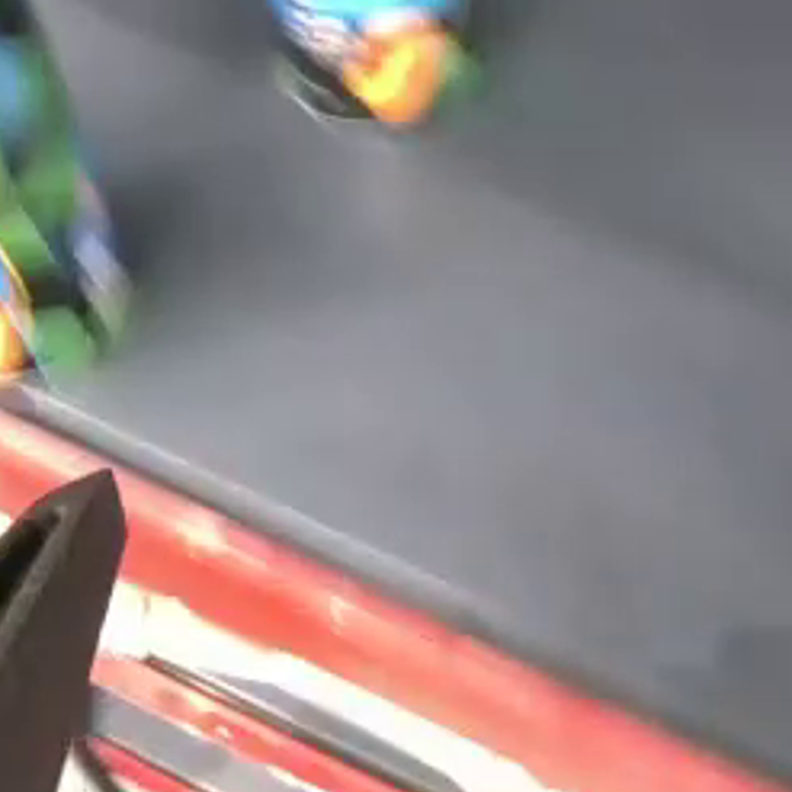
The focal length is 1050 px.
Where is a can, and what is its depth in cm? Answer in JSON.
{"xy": [370, 20], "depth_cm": 30.0}
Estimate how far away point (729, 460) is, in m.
0.307
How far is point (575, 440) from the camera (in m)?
0.307
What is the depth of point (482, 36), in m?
0.368
